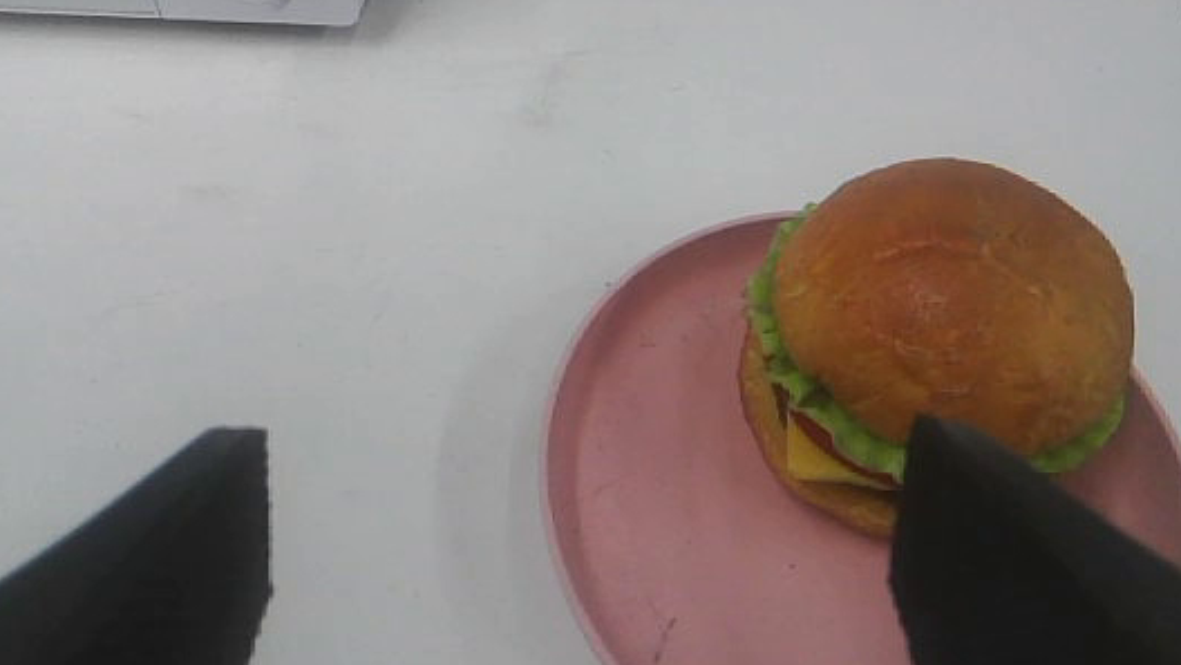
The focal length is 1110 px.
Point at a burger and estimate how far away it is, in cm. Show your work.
Location: (942, 321)
Edges: (742, 402), (1119, 266)
Size in the image = √((1119 - 742)² + (402 - 266)²) = 401 px
True size ≈ 12.3 cm
Distance = focal length · true size / size in the image = 1110 · 12.3 / 401 = 34.0 cm
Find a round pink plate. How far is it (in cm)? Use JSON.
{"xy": [674, 572], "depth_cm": 36.3}
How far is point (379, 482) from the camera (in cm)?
38.6
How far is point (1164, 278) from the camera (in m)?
0.45
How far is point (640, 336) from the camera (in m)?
0.41
